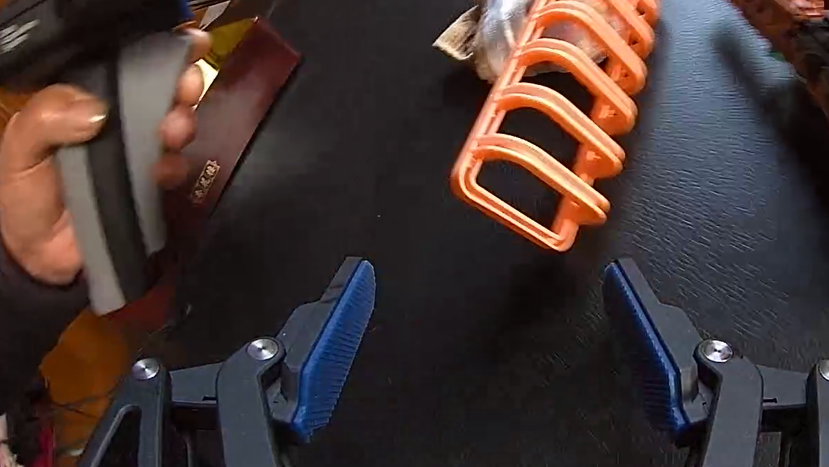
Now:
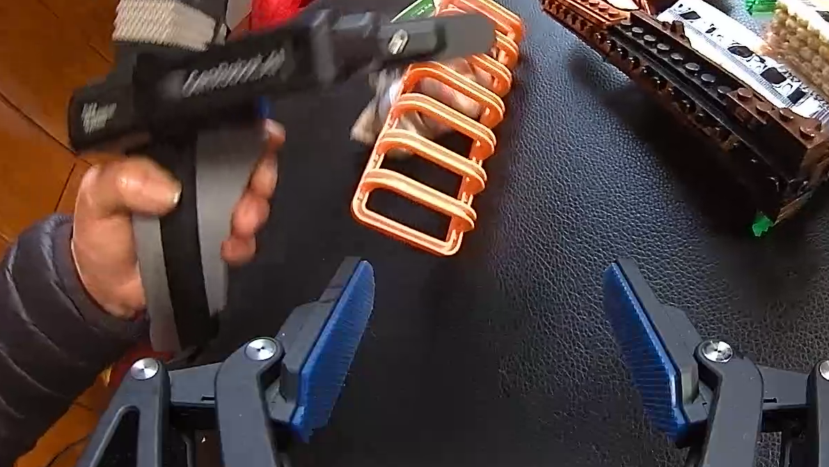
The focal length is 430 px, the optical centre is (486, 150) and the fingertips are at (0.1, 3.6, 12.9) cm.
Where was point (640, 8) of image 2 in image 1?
[818, 7]
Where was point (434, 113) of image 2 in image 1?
[576, 69]
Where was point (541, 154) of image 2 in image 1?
[676, 143]
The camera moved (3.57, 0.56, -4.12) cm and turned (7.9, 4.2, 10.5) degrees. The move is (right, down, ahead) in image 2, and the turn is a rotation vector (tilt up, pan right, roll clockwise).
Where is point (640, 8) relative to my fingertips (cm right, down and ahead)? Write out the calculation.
Match in image 1: (818, 7)
Lens distortion: too large to triangulate
Depth: about 19.3 cm
Right of the camera: about 7.6 cm
Down from the camera: about -6.9 cm
From the fingertips = (right, down, depth) - fingertips = (7.6, -6.9, 19.3) - (0.1, 3.6, 12.9) = (7.5, -10.5, 6.4) cm
Would closing now pinch that exact spot? no
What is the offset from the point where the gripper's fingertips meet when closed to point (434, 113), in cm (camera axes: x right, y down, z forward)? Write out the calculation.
Match in image 1: (576, 69)
Lens distortion: small
Corrected for the turn = (576, 69) rotated by (-7.9, -4.2, -10.5) degrees = (532, 118)
Disparity in x = 532 - 434 = 98 px
Pixels from centre = 532 - 486 = 46 px
Depth = (focal length * move right - pixels from centre * move ahead) / disparity = (430 * 3.57 - 46 * (-4.12)) / 98 = (1535.1 - (-189.52)) / 98 = 1724.62 / 98 = 17.6 cm
Right of the camera = (x - centre x) * depth / focal length = (434 - 486) * 17.6 / 430 = -2.1 cm
Down from the camera = (y - centre y) * depth / focal length = (113 - 150) * 17.6 / 430 = -1.5 cm
From the fingertips = (right, down, depth) - fingertips = (-2.1, -1.5, 17.6) - (0.1, 3.6, 12.9) = (-2.2, -5.1, 4.7) cm
Would closing now pinch that exact spot? no
